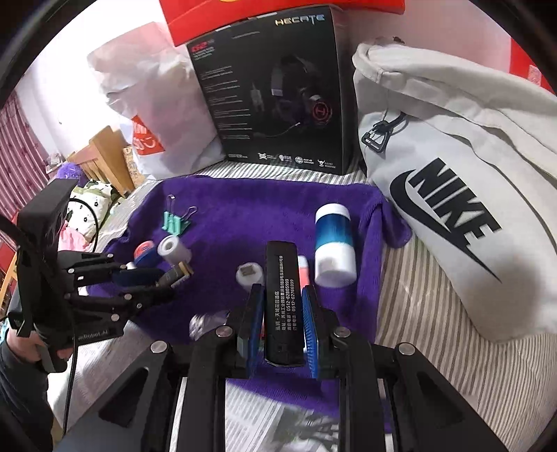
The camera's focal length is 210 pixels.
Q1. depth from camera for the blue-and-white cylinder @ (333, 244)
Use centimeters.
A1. 17.7cm

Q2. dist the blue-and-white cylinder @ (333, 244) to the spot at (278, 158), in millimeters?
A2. 198mm

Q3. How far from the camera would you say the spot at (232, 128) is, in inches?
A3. 11.9in

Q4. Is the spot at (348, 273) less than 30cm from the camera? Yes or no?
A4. yes

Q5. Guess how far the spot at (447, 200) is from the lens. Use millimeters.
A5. 137mm

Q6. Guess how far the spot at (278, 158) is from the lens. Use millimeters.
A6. 318mm

